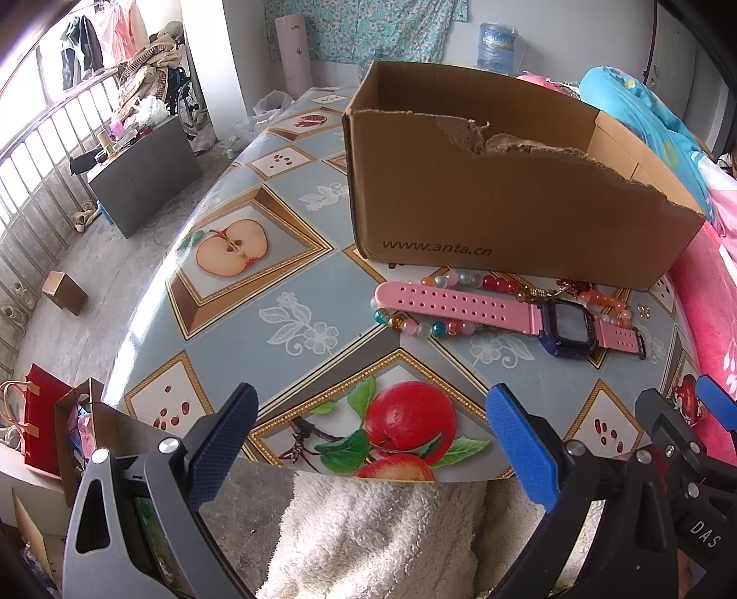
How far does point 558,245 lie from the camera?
166mm

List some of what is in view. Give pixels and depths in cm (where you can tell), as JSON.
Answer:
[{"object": "pink-strapped watch", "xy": [507, 314], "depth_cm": 17.0}, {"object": "table", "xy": [286, 286], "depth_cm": 20.2}, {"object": "red bag", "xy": [42, 415]}, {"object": "torn cardboard box", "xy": [507, 194], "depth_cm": 14.1}, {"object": "grey cabinet", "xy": [143, 171], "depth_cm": 89.3}]

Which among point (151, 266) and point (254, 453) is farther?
point (151, 266)

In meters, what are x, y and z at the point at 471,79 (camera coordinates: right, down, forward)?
(0.122, -0.276, 0.237)

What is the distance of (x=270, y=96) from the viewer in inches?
51.79

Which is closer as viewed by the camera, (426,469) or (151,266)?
(426,469)

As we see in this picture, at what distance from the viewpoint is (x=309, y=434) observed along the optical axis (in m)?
0.148

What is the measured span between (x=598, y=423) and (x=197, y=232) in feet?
1.232

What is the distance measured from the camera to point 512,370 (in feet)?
0.531

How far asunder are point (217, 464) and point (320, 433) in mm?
83

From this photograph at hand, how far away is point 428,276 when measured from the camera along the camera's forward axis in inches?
8.00

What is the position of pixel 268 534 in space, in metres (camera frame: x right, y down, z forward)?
(-0.228, 0.505, 0.463)

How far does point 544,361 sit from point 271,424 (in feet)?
0.585

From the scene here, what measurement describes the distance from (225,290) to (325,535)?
0.187 metres

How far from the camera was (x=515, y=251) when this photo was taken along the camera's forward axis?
18.0 cm

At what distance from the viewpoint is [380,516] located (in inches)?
5.03

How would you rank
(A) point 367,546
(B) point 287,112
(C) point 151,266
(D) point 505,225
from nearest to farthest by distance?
(A) point 367,546 < (D) point 505,225 < (B) point 287,112 < (C) point 151,266

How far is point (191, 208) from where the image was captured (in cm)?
106.3
